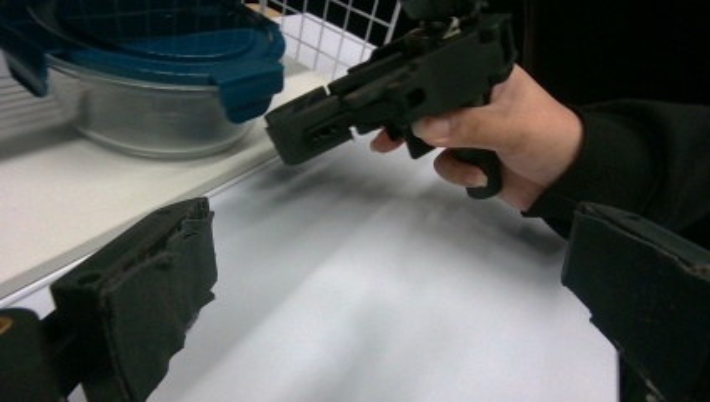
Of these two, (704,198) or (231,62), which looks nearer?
(231,62)

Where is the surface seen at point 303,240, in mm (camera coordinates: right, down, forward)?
(-33, 25, 233)

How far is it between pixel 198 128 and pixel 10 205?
98mm

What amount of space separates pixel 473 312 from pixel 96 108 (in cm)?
25.0

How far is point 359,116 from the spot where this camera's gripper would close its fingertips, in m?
0.087

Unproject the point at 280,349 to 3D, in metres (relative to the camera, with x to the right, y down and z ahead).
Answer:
(-0.037, 0.073, 0.178)

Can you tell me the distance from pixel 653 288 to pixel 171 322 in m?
0.094

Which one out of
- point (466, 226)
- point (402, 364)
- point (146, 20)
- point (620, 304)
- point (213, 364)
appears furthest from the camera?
point (466, 226)

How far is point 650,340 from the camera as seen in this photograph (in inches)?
2.79

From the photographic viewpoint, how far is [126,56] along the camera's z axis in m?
0.185

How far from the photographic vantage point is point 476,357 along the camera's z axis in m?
0.204

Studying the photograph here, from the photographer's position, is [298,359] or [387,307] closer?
[298,359]

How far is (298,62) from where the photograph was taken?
0.398 m

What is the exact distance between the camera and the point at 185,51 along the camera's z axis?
20.1 cm

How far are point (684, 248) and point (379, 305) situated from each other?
0.528ft

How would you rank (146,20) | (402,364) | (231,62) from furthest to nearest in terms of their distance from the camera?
1. (146,20)
2. (231,62)
3. (402,364)

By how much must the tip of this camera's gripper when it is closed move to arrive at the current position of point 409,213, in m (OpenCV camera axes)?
(0.032, 0.002, 0.169)

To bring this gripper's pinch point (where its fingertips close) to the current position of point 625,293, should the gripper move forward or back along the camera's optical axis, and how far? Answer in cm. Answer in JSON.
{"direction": "back", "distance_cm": 3.8}

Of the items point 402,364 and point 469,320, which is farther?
point 469,320

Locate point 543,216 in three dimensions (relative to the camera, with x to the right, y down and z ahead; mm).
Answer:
(132, 11, 255)

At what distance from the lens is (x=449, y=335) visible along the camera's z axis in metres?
0.211

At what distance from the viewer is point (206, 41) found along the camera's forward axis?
0.222 meters

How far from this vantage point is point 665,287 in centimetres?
6.7

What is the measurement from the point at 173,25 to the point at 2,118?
0.378 ft

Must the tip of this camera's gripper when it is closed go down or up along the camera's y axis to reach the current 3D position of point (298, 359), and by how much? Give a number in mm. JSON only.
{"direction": "down", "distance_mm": 69}

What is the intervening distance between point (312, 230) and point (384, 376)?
0.330ft

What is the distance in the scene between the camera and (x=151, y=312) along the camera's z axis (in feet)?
0.214
